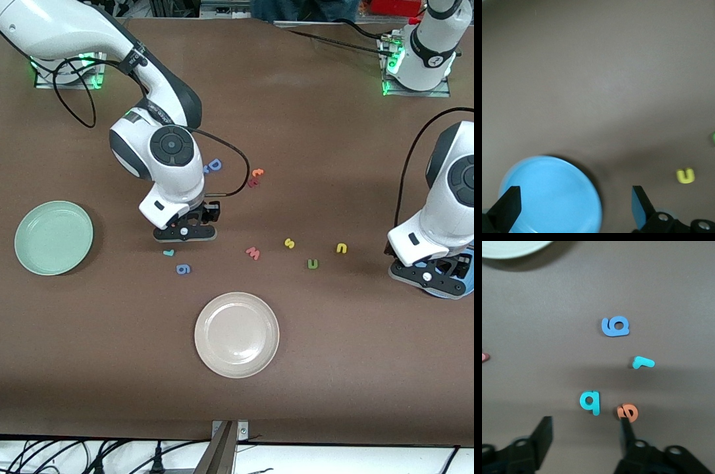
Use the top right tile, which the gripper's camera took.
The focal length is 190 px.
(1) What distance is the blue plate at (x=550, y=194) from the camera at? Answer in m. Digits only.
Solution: 0.359
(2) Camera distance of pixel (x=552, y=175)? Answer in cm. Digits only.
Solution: 35.6
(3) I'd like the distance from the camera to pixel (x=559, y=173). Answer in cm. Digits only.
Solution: 35.3
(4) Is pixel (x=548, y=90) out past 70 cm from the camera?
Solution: No.
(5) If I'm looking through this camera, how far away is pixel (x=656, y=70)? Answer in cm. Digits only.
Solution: 32.5
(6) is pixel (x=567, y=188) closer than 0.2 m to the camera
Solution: No.
